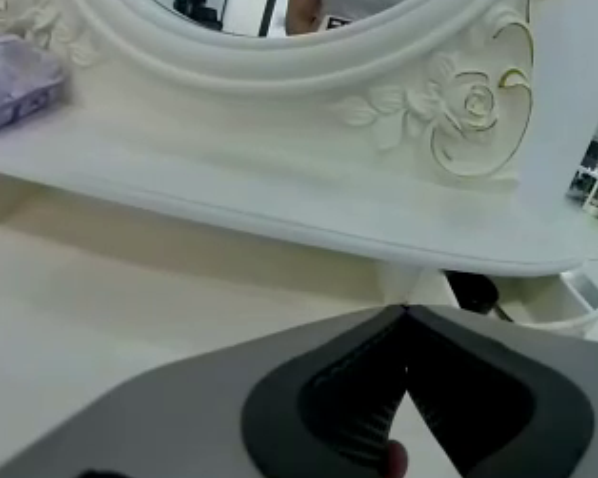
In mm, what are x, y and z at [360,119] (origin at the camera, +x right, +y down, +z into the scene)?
(54, -111, 250)

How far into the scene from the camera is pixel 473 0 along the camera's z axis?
0.521ft

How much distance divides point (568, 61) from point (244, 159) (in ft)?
1.277

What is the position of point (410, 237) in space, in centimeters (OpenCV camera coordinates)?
(7.6, 0.1, 19.2)

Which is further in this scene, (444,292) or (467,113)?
(467,113)

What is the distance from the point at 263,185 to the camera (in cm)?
22.0

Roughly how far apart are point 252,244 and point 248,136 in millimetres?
106

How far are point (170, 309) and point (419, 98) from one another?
10.94 inches

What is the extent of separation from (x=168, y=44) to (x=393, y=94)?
204 mm

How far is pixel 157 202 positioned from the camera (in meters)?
0.186

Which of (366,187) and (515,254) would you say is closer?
(515,254)

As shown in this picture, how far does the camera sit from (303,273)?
0.933 ft

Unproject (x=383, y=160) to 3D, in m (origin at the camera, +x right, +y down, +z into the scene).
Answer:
(0.082, -0.077, 0.272)

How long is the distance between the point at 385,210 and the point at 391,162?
7.9 cm

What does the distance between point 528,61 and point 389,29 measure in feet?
0.520

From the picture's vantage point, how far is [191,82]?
0.235 meters

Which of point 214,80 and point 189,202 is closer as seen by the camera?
point 189,202

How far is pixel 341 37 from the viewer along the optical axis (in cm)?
19.7

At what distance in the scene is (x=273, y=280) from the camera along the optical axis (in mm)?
272

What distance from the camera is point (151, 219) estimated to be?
1.000 ft

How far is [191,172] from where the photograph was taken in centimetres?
21.7
